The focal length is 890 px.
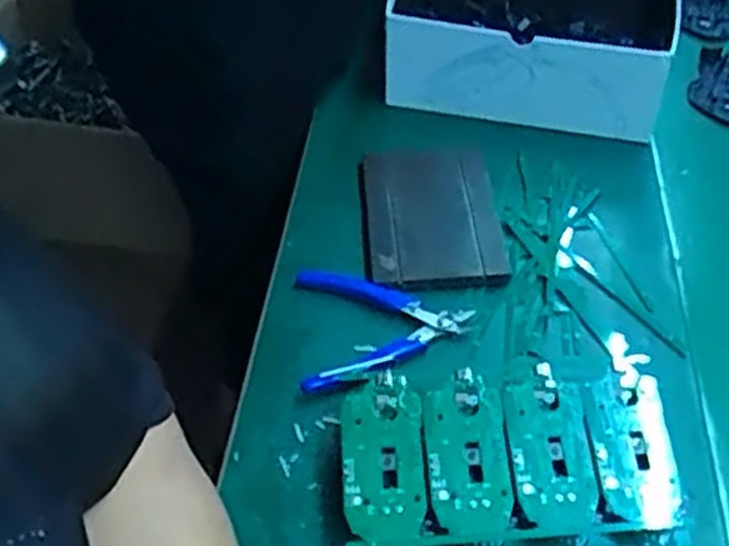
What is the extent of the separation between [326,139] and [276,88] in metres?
0.081

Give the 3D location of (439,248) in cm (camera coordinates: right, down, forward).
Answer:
(5.4, -1.8, 62.9)

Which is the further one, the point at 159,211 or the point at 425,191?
the point at 159,211

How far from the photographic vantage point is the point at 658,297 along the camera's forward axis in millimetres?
613

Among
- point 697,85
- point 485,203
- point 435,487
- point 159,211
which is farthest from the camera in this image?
point 159,211

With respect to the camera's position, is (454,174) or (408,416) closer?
(408,416)

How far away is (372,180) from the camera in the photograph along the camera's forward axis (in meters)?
0.687

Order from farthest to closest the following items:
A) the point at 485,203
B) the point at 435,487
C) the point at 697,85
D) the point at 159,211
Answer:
the point at 159,211 > the point at 697,85 > the point at 485,203 > the point at 435,487

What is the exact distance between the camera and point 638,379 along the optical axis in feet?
1.719

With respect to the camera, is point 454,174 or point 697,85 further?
point 697,85

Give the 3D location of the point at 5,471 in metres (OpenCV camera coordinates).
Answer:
(-0.109, 0.061, 0.281)

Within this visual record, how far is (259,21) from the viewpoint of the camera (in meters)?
0.756

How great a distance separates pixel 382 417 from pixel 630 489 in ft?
0.473

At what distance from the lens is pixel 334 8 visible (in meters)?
0.784

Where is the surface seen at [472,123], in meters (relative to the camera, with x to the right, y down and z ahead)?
(0.089, -0.123, 0.730)

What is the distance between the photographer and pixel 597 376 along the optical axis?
52.1 cm

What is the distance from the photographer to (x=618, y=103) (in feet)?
2.209

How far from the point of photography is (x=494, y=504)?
47.4 cm

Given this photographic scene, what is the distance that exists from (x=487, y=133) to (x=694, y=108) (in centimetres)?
19.9

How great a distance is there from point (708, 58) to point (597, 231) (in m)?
0.290

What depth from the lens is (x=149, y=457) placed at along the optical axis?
17.62 inches

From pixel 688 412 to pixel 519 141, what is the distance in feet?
0.885

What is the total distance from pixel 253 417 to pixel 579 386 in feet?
0.647
